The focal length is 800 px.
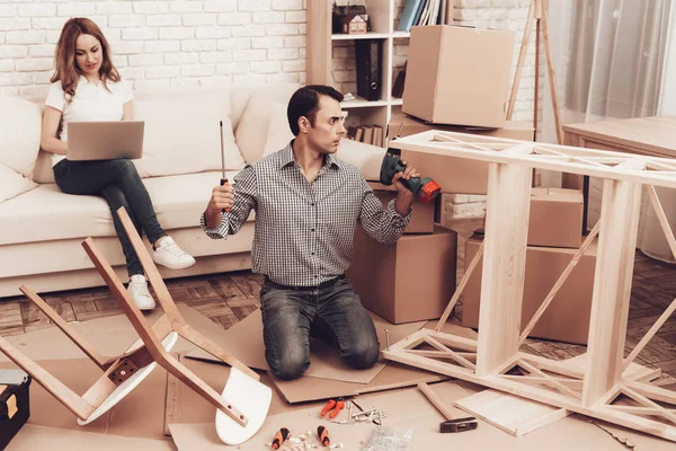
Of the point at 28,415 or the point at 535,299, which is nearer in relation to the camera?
the point at 28,415

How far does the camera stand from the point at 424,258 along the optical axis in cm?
297

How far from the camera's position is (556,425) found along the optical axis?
2.30 meters

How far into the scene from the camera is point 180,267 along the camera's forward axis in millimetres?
3283

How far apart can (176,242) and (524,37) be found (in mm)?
1757

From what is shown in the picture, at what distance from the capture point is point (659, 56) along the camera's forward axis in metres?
3.71

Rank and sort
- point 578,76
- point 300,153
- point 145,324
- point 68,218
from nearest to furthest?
point 145,324, point 300,153, point 68,218, point 578,76

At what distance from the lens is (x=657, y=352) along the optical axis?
2.81m

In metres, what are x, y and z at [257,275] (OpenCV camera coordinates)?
(-0.36, 0.23, 3.62)

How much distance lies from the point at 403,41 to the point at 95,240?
2.07 meters

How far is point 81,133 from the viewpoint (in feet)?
10.4

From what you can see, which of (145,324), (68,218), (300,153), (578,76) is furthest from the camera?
(578,76)

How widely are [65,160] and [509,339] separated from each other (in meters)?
2.00

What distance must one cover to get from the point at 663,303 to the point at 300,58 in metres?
2.21

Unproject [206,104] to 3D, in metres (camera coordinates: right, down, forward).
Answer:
(-0.63, -0.58, 3.83)

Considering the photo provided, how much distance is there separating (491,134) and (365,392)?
3.26ft

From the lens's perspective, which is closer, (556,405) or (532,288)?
(556,405)

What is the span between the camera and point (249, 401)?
233 cm

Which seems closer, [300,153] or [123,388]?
[123,388]

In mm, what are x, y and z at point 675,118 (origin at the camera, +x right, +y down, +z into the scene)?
(1370, -432, 3260)

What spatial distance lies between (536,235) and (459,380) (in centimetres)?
61

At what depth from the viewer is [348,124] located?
177 inches

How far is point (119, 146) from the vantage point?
3285 millimetres
